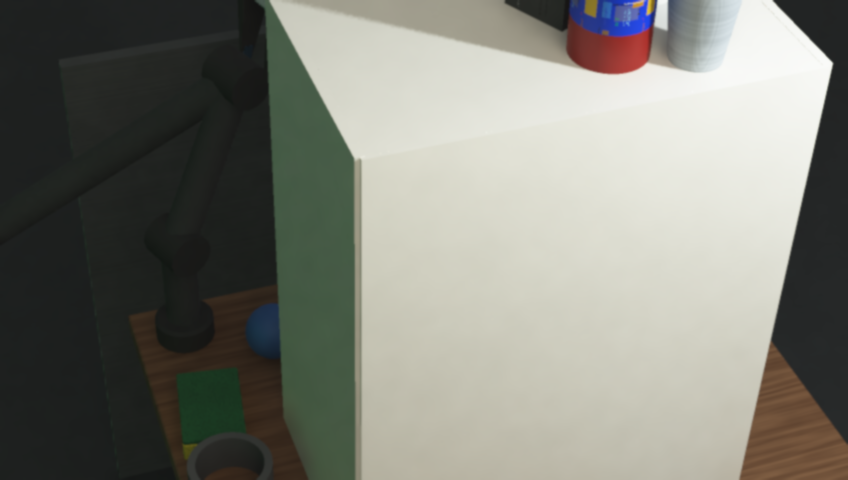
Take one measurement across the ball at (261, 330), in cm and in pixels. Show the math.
Actual size ~ 6.0 cm
Endpoints: (261, 306), (263, 356)
Apparent size = sqrt((263 - 261)**2 + (356 - 306)**2) = 50 px
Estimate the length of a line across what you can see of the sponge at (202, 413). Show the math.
Actual size ~ 7.0 cm
Endpoints: (180, 416), (242, 410)
Apparent size = sqrt((242 - 180)**2 + (416 - 410)**2) = 62 px
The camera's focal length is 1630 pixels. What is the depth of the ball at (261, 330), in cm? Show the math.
Distance from the camera = focal length * actual size / apparent size = 1630 * 6.0 / 50 = 195.6 cm
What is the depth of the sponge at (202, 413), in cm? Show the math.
Distance from the camera = focal length * actual size / apparent size = 1630 * 7.0 / 62 = 184.0 cm
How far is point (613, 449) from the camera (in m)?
1.700
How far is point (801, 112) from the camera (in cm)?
148.1
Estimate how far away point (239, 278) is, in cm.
246.3
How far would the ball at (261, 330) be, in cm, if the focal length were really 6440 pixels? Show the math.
Distance from the camera = focal length * actual size / apparent size = 6440 * 6.0 / 50 = 772.8 cm
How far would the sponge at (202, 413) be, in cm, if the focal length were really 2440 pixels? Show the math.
Distance from the camera = focal length * actual size / apparent size = 2440 * 7.0 / 62 = 275.5 cm
